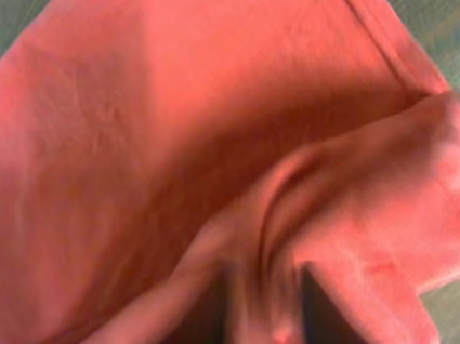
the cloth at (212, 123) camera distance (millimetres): 189
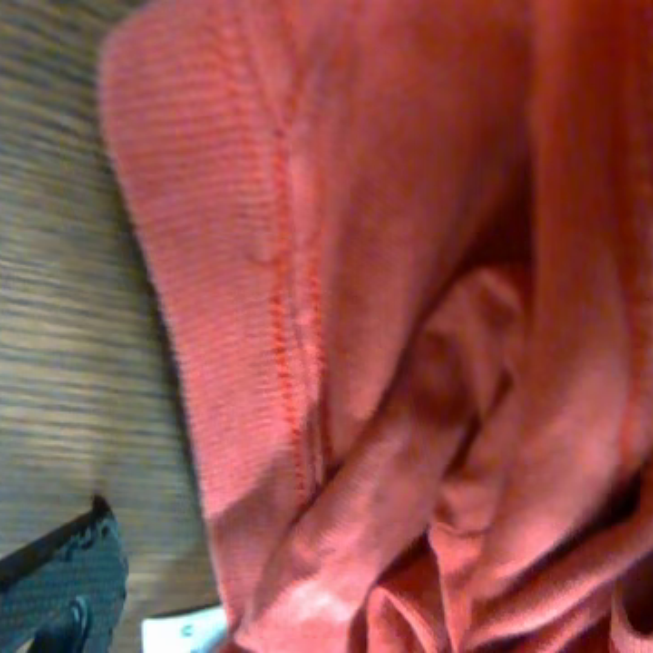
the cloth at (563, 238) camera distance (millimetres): 73
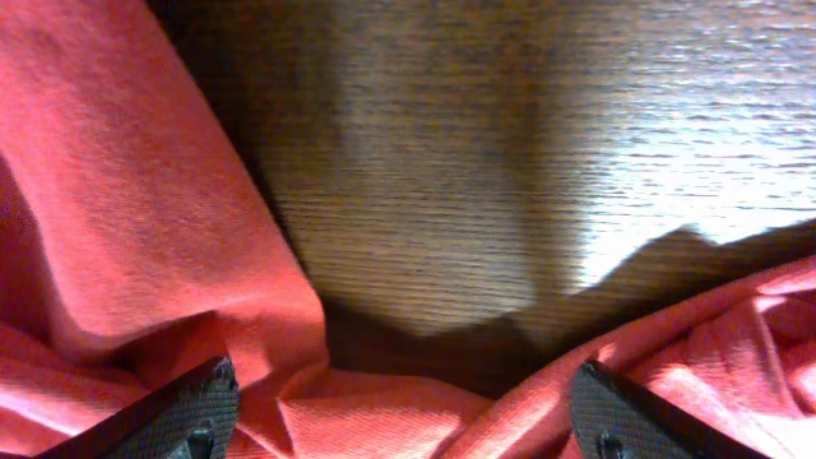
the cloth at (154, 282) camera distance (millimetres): 85
